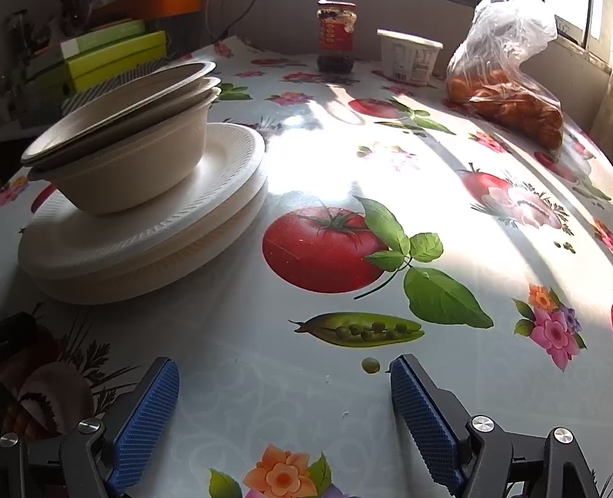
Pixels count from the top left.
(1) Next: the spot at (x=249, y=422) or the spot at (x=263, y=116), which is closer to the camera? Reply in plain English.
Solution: Out of the spot at (x=249, y=422) and the spot at (x=263, y=116), closest to the camera is the spot at (x=249, y=422).
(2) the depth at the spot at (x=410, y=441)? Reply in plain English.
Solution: Seen from the camera, the spot at (x=410, y=441) lies at a depth of 3.8 in.
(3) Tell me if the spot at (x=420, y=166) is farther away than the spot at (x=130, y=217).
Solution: Yes
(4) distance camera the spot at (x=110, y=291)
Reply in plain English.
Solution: The z-distance from the camera to the spot at (x=110, y=291) is 4.7 in.
